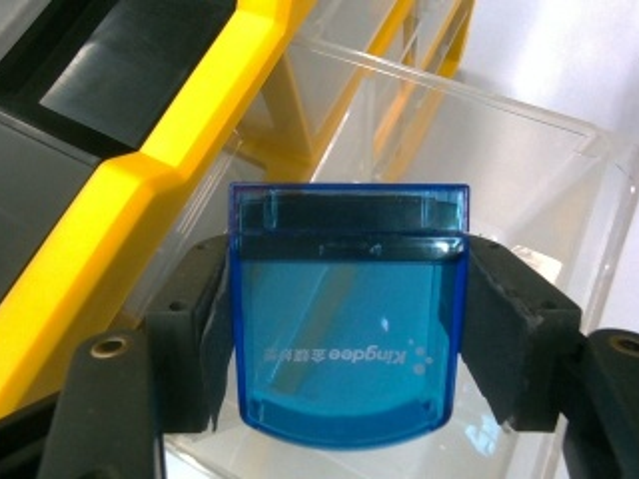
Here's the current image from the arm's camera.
does the blue box @ (x=348, y=316) exceed 0.06 metres in distance from the camera
Yes
Distance from camera to the spot at pixel (x=98, y=24): does it exceed 0.2 metres?
No
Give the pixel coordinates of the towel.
I'd need a view that shows the towel, and this one doesn't.
Can you estimate how far the spot at pixel (x=422, y=344) is from the spot at pixel (x=72, y=334)?
The actual distance between the spot at pixel (x=72, y=334) and the spot at pixel (x=422, y=344) is close to 0.076 metres.
